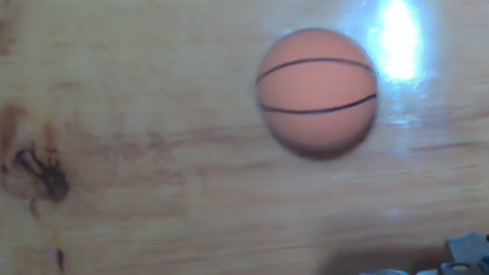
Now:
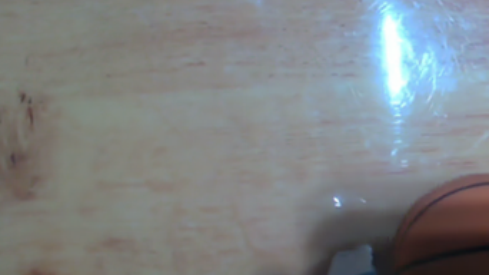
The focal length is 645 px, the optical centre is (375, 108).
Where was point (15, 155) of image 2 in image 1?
out of view
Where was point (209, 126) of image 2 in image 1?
[133, 5]
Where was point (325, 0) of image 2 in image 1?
out of view
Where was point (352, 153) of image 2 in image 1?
[235, 26]
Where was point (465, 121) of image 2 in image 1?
[315, 4]
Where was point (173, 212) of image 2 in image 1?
[107, 65]
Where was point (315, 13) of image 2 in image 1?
out of view
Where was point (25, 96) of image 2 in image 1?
out of view
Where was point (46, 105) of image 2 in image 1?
out of view
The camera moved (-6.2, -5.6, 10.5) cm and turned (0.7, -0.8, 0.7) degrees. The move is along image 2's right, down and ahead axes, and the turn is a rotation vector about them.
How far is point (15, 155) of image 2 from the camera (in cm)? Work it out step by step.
In image 1: out of view, so can't triangulate
Estimated depth ≈ 24.7 cm
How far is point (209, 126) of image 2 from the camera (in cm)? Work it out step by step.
In image 1: (133, 5)
Lens distortion: small
Without the rotation = (133, 5) rotated by (-0.7, 0.8, -0.7) degrees = (142, 16)
Disparity in y = 16 - 126 = -110 px
Pixels from centre = 16 - 108 = -92 px
Depth = (focal length × move down - pixels from centre × move ahead) / disparity = (645 × (-5.6) - (-92) × 10.5) / (-110) = (-3612 - (-966)) / (-110) = -2646 / (-110) = 24.1 cm
